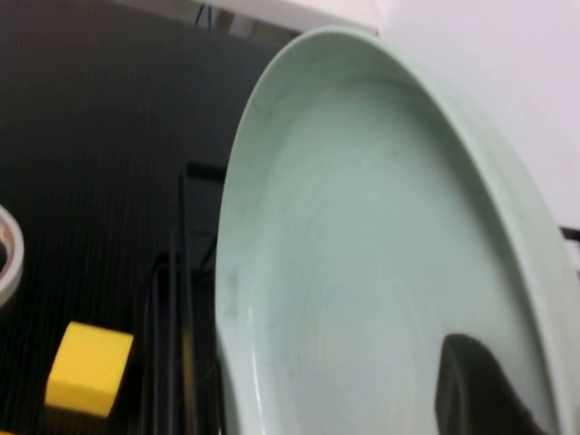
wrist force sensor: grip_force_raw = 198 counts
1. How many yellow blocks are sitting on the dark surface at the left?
There is one yellow block there.
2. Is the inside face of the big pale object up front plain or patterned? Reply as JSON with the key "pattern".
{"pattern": "plain"}
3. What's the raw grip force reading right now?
The raw grip force reading is 198 counts.
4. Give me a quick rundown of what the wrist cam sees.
A pale green, rounded dish-like object fills much of the view, tilted up close to the camera, with a dark gripper part at the bottom right. Behind it is a dark surface with a yellow block and part of a round white item at the left edge. The upper right background is whitish.
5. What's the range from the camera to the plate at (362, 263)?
8 in.
